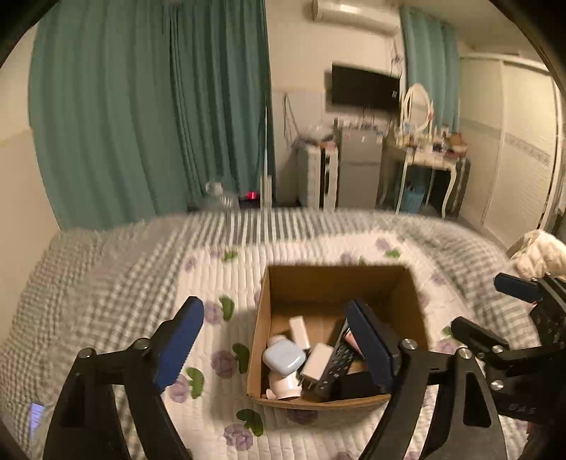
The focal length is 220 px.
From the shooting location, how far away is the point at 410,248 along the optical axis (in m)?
0.45

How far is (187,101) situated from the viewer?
1.65 m

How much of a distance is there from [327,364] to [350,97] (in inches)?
83.20

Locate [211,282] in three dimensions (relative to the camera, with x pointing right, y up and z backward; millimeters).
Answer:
(-121, -78, -399)

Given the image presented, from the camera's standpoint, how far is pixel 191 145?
1898mm

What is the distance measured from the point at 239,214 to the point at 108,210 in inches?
35.80

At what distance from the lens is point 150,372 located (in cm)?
6.1

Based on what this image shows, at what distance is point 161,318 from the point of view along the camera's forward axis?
1.000 ft

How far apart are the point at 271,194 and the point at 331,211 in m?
1.55

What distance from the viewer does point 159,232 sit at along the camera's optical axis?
1.633 feet

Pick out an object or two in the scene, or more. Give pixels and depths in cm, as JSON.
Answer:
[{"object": "curtains", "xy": [149, 113], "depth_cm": 121.6}, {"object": "striped bed cover", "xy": [248, 229], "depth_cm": 53.2}]

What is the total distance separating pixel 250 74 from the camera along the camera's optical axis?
156.7cm

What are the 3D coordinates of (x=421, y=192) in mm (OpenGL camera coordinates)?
(1477, 497, -1786)

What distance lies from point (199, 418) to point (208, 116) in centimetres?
220.0

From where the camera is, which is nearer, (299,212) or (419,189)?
(299,212)

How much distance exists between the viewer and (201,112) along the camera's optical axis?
68.33 inches

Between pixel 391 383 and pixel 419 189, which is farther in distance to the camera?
pixel 419 189

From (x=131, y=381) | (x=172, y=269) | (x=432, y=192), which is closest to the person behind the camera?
(x=131, y=381)
